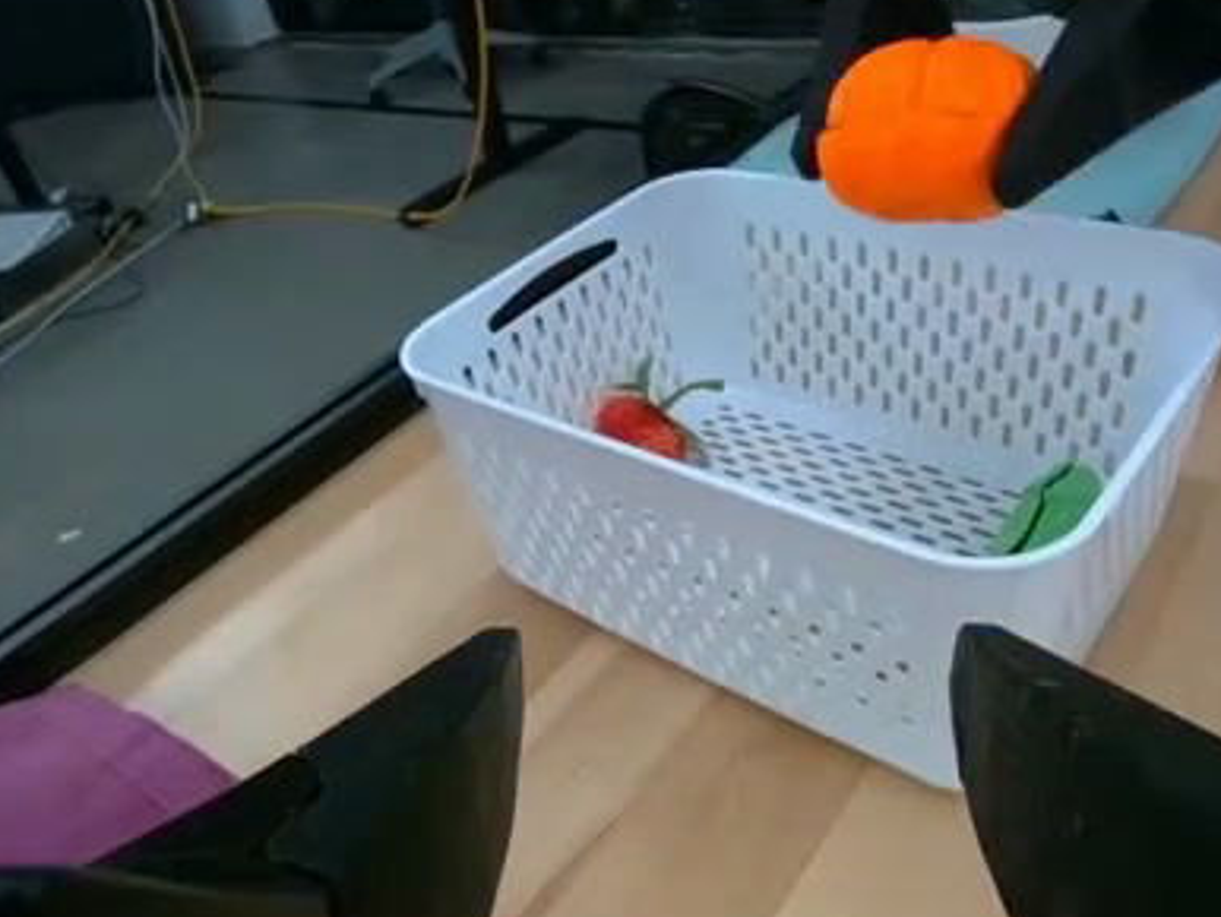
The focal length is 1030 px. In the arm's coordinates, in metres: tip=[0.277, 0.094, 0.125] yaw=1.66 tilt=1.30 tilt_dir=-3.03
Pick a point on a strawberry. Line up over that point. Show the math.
Strawberry: pixel (643, 418)
Going straight down, the gripper lands: below the picture
Offset right in the picture ≈ -0.017 m
Offset up in the picture ≈ 0.223 m
Picture right, in the arm's axes = (cos(yaw), sin(yaw)) = (cos(1.66), sin(1.66)) = (-0.089, 0.996)
Picture up, in the arm's axes = (-sin(yaw), cos(yaw)) = (-0.996, -0.089)
Move = offset right · picture right + offset up · picture up = -0.017 · (-0.089, 0.996) + 0.223 · (-0.996, -0.089) = (-0.221, -0.037) m
New position = tip + move = (0.277, 0.094) + (-0.221, -0.037) = (0.056, 0.057) m
Distance to move = √((-0.221)² + (-0.037)²) = 0.224 m
Already lined up (within 0.02 m)? 0.224 ≥ 0.02, so no
